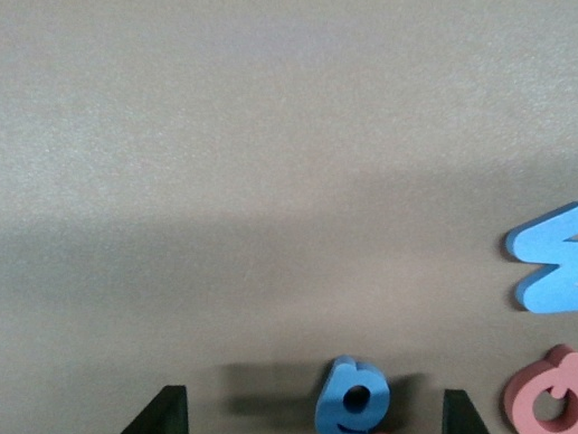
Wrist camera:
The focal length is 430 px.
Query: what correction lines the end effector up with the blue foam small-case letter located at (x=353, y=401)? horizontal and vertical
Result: Right 1.4 centimetres, then up 0.4 centimetres
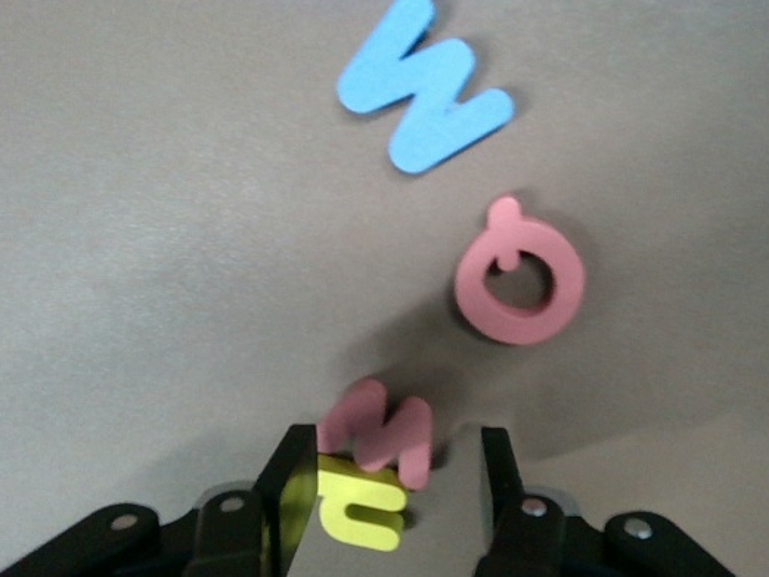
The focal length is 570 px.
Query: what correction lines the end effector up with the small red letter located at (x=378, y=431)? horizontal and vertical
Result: Left 0.5 centimetres, then up 1.4 centimetres
